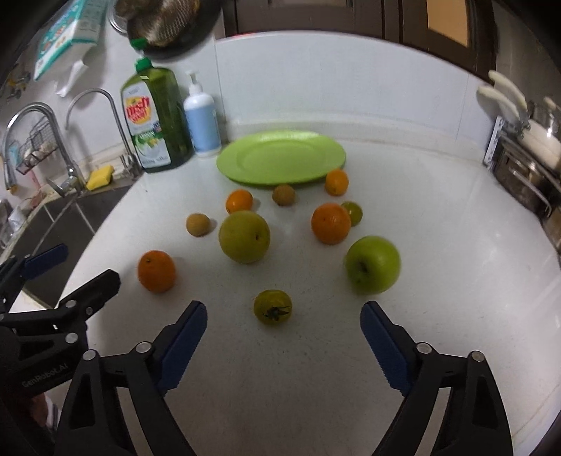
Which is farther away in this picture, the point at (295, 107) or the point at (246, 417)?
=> Farther: the point at (295, 107)
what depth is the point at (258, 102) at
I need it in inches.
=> I'd estimate 15.6 in.
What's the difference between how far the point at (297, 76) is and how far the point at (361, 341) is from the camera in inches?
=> My estimate is 7.6 in.
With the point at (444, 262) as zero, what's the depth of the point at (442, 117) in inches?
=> That's about 6.2 in.
